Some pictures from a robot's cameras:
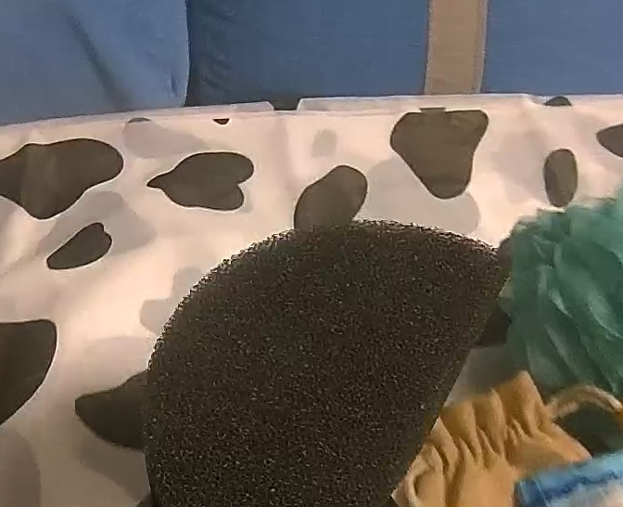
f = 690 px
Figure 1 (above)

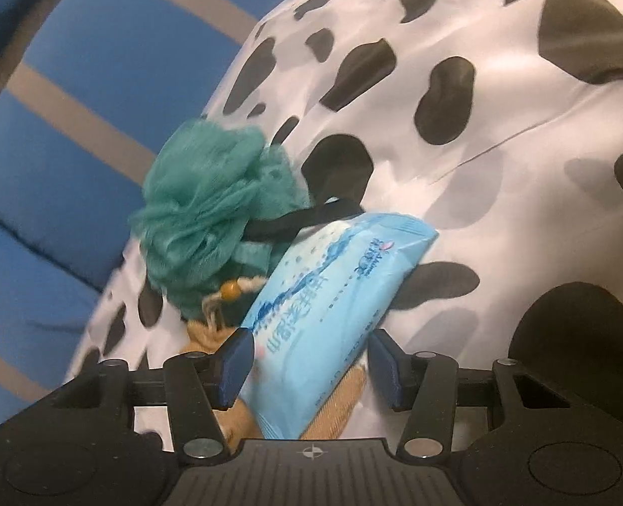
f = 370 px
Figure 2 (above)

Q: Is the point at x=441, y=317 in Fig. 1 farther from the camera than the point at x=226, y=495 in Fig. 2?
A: yep
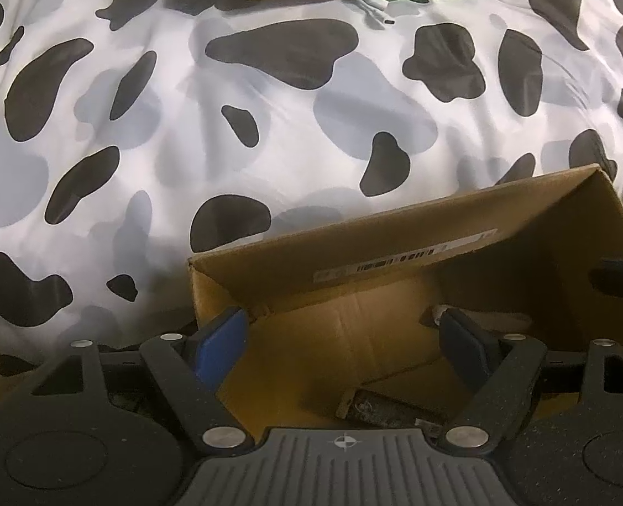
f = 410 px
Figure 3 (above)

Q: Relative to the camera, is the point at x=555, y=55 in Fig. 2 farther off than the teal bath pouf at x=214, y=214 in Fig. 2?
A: nope
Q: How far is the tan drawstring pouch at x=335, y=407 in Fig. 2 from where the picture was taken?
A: 151 mm
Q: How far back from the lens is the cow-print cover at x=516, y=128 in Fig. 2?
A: 144 mm
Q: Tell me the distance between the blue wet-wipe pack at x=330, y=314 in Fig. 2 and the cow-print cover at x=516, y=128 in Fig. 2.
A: 118 mm
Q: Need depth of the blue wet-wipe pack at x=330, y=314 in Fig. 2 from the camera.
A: 153 mm
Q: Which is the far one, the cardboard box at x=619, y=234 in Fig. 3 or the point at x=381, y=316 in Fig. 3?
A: the point at x=381, y=316 in Fig. 3
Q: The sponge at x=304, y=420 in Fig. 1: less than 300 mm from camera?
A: yep
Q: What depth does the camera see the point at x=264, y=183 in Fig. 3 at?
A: 243 mm
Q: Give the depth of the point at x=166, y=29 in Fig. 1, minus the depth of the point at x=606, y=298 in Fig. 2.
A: 393 mm
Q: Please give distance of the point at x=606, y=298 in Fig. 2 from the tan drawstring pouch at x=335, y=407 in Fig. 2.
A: 116 mm
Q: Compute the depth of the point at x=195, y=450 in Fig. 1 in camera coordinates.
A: 125 mm
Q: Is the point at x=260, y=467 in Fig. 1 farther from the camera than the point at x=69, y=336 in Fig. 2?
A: nope
